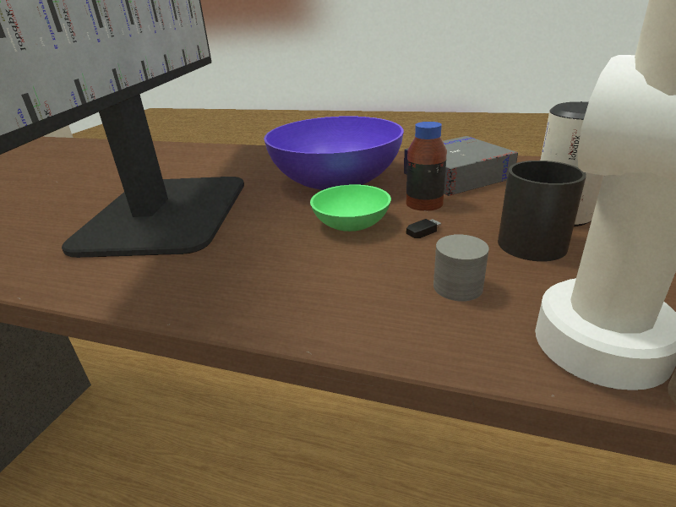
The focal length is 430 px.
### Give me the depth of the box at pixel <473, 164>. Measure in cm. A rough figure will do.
~56cm.

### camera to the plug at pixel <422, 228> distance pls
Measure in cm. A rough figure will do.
~47cm.

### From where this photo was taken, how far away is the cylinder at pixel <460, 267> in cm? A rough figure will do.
~36cm.

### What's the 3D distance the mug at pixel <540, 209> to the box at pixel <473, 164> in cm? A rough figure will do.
~19cm.

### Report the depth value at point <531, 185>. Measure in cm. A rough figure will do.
~39cm.

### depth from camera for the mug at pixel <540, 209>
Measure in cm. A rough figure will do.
~40cm.

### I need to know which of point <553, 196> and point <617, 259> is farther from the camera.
Point <553, 196>.

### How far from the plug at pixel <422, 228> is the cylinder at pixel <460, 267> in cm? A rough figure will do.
~12cm.

